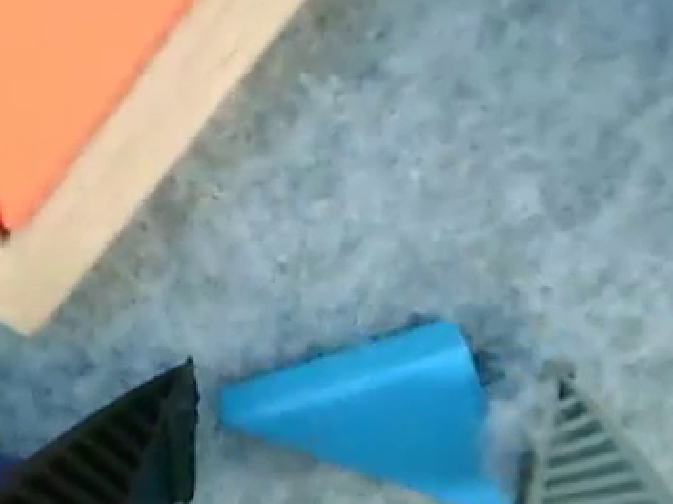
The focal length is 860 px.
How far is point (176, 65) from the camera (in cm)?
9.4
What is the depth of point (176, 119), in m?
0.10
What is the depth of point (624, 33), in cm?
9.8
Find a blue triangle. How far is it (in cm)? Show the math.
Location: (389, 409)
Endpoints: (360, 471), (408, 330)
Size in the image = sqrt((408 - 360)^2 + (471 - 330)^2) = 149 px
Real size ≈ 2.1 cm
Distance from the camera = focal length * real size / size in the image = 860 * 2.1 / 149 = 12.1 cm
